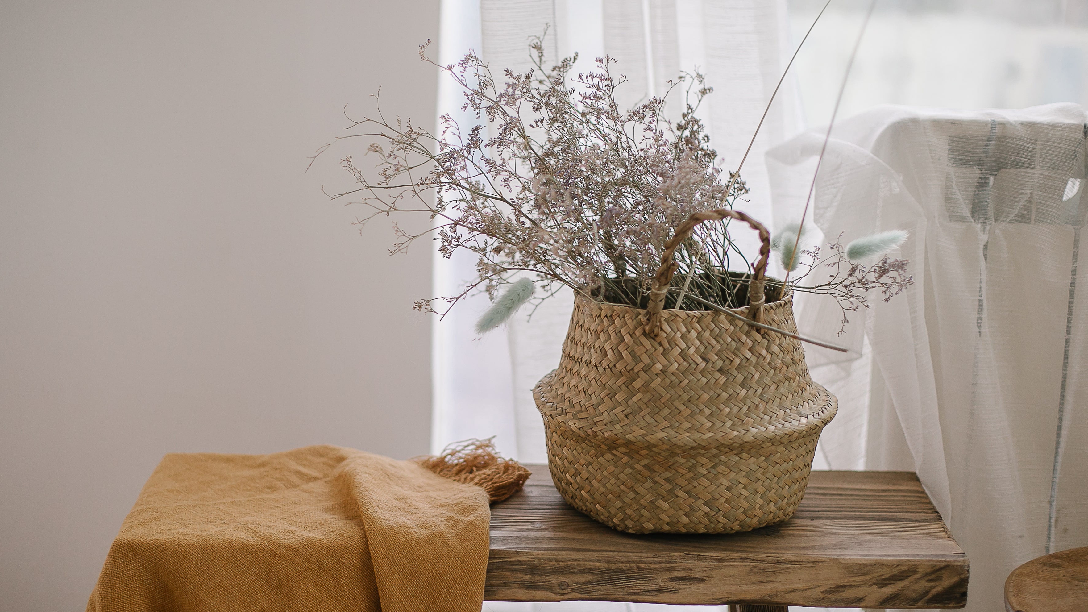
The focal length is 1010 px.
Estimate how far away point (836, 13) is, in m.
1.208
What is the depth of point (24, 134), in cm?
133.3
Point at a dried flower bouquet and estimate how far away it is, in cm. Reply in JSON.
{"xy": [589, 197], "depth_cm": 83.6}
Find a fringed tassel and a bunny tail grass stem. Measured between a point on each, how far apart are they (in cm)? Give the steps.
Fringed tassel: pixel (478, 467), depth: about 99.6 cm
Bunny tail grass stem: pixel (834, 118), depth: about 95.9 cm
Offset across the image: about 47.6 cm
Depth offset = 99.6 - 95.9 = 3.7 cm
Distance = sqrt(offset across the image^2 + depth offset^2) = sqrt(47.6^2 + 3.7^2) = 47.7 cm
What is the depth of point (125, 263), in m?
1.358
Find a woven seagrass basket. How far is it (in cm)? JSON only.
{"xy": [684, 410], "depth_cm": 80.9}
